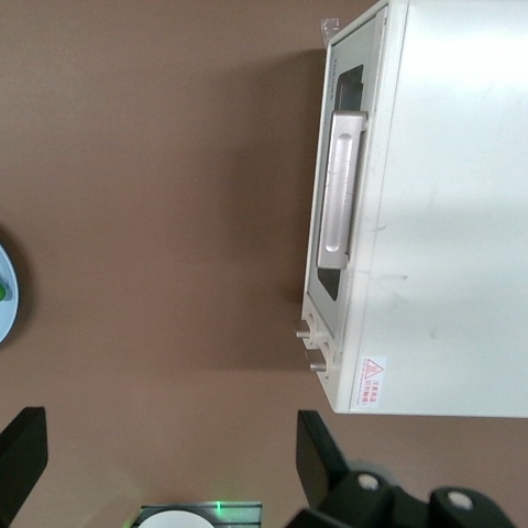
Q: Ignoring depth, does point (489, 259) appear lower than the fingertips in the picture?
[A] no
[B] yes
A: A
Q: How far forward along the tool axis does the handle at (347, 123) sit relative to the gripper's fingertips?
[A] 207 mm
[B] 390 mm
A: A
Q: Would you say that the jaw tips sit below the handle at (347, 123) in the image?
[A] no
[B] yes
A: B
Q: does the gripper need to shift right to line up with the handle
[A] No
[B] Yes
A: B
